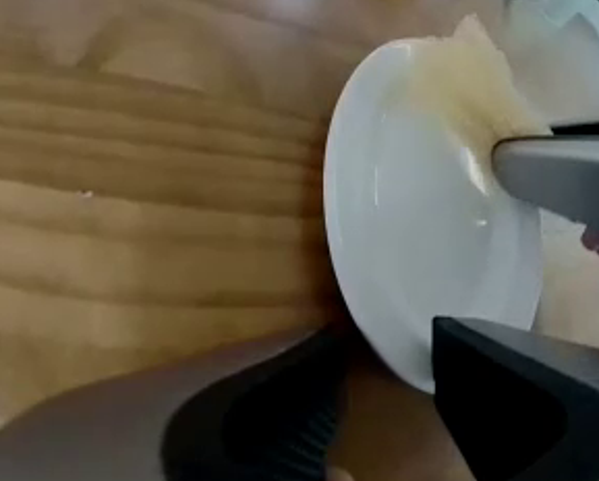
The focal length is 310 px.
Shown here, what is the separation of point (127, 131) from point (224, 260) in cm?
5.8

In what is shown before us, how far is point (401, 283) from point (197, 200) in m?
0.08

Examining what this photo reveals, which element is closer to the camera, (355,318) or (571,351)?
(571,351)

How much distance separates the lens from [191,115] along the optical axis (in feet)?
0.38

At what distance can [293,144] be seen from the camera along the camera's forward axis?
125 mm

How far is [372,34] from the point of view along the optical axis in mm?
151

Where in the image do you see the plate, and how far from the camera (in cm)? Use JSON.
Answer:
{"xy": [419, 208], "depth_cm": 12.9}

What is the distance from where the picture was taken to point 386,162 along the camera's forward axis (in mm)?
126

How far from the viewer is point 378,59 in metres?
0.12

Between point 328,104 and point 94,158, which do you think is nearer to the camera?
point 94,158

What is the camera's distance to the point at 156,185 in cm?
10.8

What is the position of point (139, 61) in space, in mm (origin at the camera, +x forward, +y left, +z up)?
(112, 68, 68)

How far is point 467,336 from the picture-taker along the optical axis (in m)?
0.08

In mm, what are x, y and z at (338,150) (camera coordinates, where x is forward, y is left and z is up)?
(109, -13, 32)

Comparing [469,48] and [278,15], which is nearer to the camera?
[469,48]

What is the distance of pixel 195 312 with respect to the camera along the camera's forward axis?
105mm

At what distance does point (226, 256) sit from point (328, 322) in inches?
1.68

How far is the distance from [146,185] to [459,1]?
0.889ft
